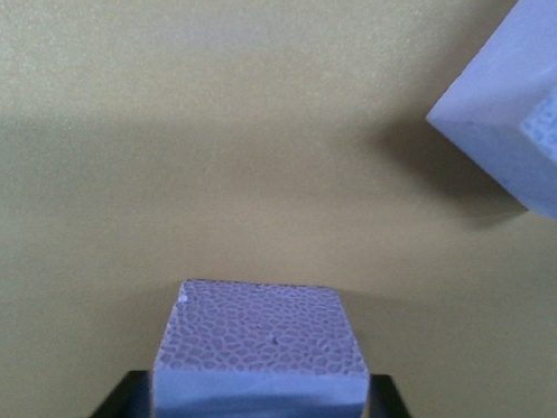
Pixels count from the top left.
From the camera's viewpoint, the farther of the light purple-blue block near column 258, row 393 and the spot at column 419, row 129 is the spot at column 419, row 129.
